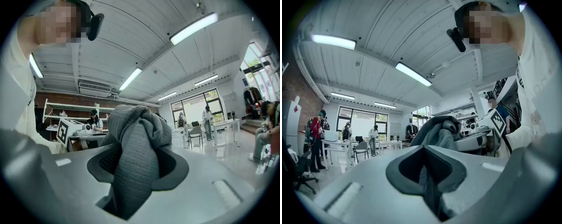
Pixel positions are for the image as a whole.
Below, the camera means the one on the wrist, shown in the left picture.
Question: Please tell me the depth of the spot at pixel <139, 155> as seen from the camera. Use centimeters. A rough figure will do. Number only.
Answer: 6

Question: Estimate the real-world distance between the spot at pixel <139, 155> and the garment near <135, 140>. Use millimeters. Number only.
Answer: 16

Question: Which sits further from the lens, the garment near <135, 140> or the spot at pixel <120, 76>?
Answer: spot at pixel <120, 76>

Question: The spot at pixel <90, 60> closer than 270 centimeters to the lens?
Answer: Yep.

